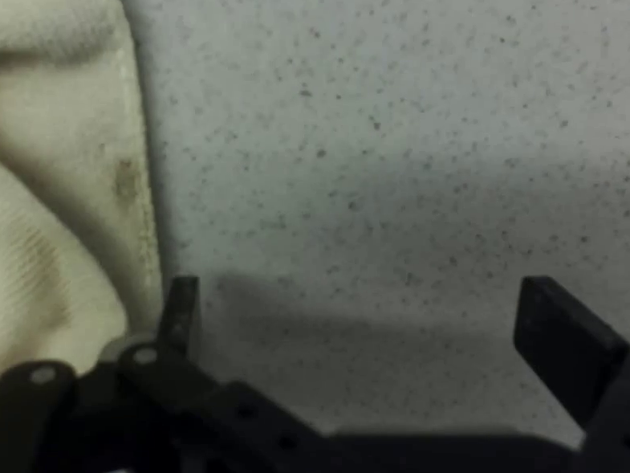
Operator: what depth is the spot at 175,69 at
Use meters.
Robot: 0.148
Operator: Need depth of the spot at 444,25 from the camera. Use meters.
Robot: 0.158
Operator: which one closer to camera, the spot at 165,405 or the spot at 614,269?
Robot: spot at 165,405
